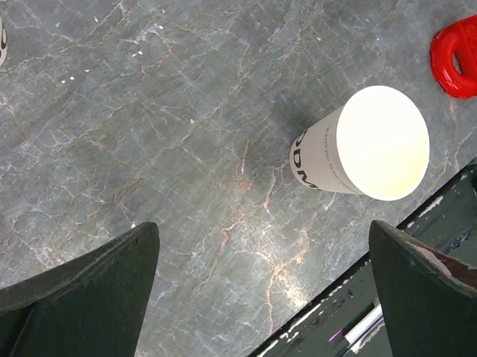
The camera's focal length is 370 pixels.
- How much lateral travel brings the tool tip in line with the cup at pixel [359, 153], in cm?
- Estimate: 7 cm to the right.
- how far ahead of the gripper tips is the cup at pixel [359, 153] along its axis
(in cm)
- The cup at pixel [359, 153]: 11 cm.
